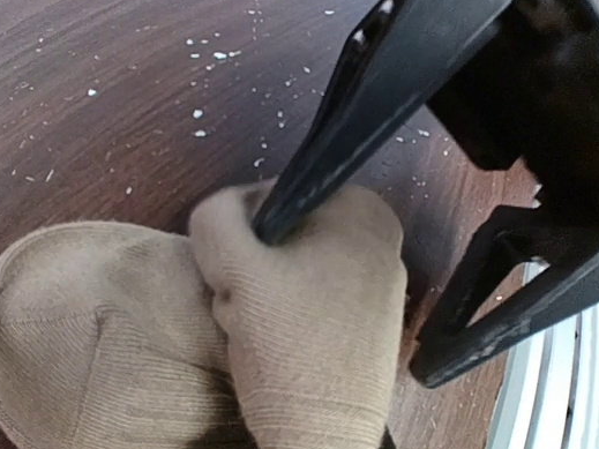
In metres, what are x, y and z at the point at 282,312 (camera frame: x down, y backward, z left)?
(0.016, -0.071, 0.003)

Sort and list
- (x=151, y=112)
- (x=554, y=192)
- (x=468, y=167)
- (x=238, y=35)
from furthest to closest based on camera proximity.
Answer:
(x=468, y=167), (x=238, y=35), (x=151, y=112), (x=554, y=192)

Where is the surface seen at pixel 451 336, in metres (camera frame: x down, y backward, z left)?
(0.034, -0.107, -0.046)

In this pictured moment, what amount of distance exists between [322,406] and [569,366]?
0.177 m

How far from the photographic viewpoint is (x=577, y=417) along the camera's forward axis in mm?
147

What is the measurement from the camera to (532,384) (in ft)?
0.477

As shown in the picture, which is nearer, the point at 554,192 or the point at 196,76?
the point at 554,192

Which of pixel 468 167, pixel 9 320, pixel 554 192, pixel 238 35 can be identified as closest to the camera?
pixel 9 320

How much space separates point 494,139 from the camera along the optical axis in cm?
11.7

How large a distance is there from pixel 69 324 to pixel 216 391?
0.035 meters

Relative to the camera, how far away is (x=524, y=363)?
150 millimetres

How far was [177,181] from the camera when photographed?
123mm

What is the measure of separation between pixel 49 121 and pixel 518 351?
0.697ft

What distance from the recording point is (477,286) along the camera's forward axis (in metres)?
0.119

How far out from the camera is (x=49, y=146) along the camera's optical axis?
0.108m

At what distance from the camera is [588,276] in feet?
0.270

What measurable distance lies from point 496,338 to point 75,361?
10.2cm

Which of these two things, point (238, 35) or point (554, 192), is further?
point (238, 35)

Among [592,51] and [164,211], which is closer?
[592,51]

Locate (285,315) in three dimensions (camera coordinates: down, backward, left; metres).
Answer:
(0.017, -0.071, 0.003)

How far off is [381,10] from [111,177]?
0.093 meters

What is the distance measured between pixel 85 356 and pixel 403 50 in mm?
90

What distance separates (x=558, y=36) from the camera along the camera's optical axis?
2.69 inches
